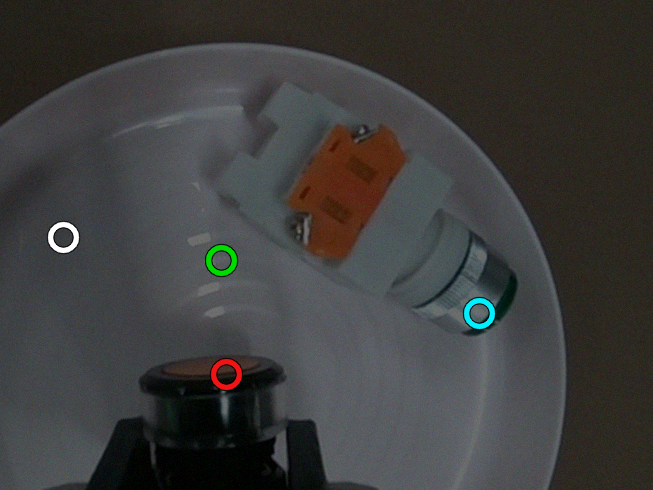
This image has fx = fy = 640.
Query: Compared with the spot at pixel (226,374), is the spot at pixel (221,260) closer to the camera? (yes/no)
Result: No.
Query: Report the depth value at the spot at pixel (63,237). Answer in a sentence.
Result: The z-distance from the camera to the spot at pixel (63,237) is 158 mm.
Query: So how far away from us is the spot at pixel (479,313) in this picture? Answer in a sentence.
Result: Seen from the camera, the spot at pixel (479,313) lies at a depth of 173 mm.
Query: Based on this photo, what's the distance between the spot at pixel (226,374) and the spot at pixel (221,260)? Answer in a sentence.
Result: The real-world distance between the spot at pixel (226,374) and the spot at pixel (221,260) is approximately 41 mm.
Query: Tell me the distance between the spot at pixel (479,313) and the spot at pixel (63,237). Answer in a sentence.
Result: Between the spot at pixel (479,313) and the spot at pixel (63,237), the distance is 110 mm.
